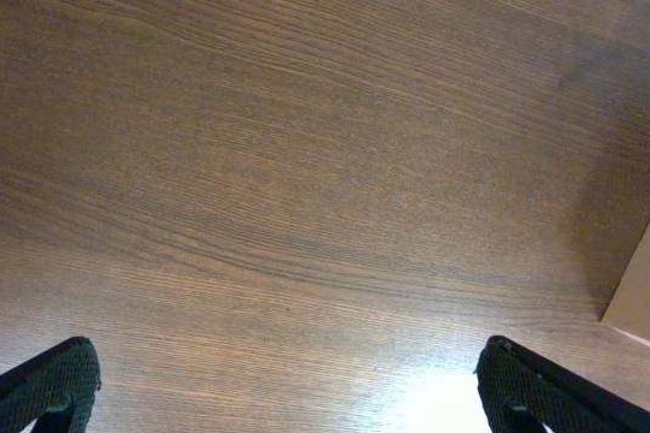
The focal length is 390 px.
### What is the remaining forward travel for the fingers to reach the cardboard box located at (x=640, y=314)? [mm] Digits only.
210

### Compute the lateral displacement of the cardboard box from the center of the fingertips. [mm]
320 right

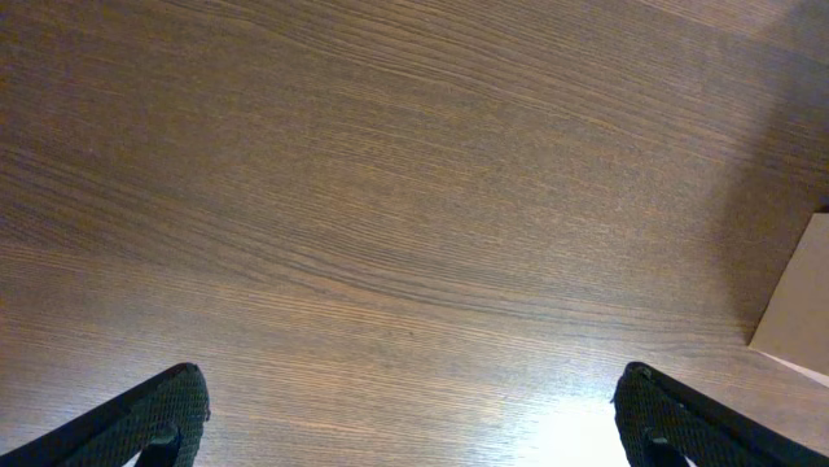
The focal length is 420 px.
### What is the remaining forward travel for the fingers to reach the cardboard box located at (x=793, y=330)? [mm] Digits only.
214

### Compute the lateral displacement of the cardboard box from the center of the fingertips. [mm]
322 right

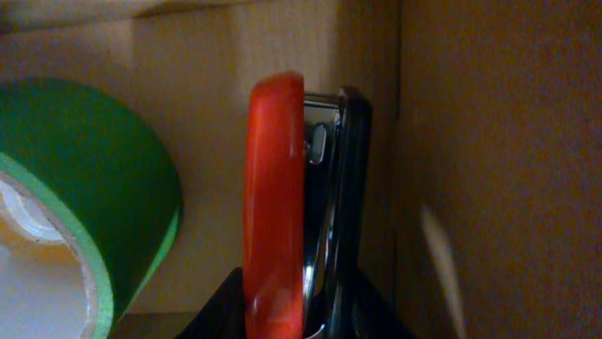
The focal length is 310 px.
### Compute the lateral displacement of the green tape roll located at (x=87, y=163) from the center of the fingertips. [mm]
56 left

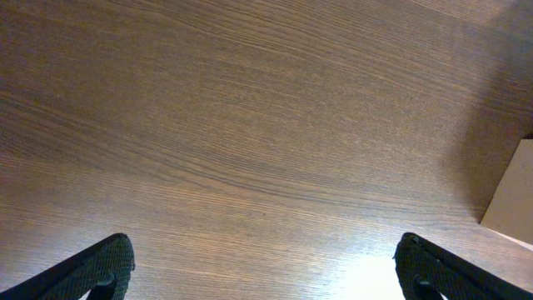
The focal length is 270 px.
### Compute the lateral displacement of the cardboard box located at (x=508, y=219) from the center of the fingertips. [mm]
320 right

